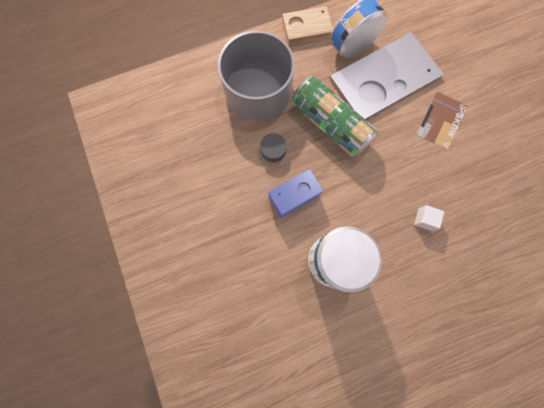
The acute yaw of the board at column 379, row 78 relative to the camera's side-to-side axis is 30°.
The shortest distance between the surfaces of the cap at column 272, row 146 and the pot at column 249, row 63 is 3.3cm.
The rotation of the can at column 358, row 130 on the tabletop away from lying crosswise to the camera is 44°.
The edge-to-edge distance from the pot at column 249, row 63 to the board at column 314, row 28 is 4.1cm.
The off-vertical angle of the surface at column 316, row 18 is 90°.
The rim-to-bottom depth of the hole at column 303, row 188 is 0.5cm.
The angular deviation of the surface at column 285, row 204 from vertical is 90°.
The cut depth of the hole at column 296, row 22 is 0.6cm.
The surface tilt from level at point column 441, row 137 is 0°.
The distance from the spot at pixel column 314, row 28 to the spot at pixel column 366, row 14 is 10.2cm.
